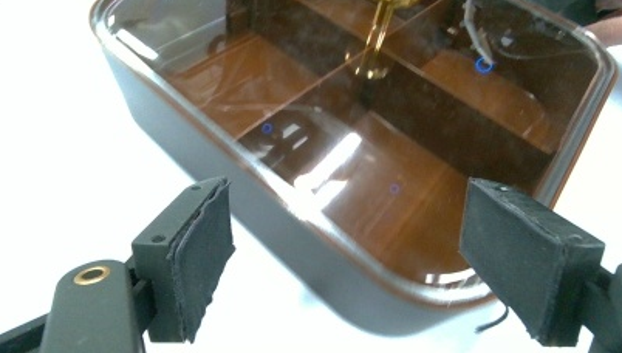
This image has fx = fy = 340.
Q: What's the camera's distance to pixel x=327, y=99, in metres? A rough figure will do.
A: Approx. 0.23 m.
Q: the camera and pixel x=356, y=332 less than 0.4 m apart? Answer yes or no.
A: Yes.
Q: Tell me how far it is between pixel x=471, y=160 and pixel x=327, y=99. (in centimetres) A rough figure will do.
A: Approx. 10 cm.
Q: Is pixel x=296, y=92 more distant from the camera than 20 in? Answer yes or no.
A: No.
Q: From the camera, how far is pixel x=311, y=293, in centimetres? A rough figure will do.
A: Approx. 17 cm.
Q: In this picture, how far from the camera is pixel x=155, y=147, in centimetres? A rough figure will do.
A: Approx. 21 cm.
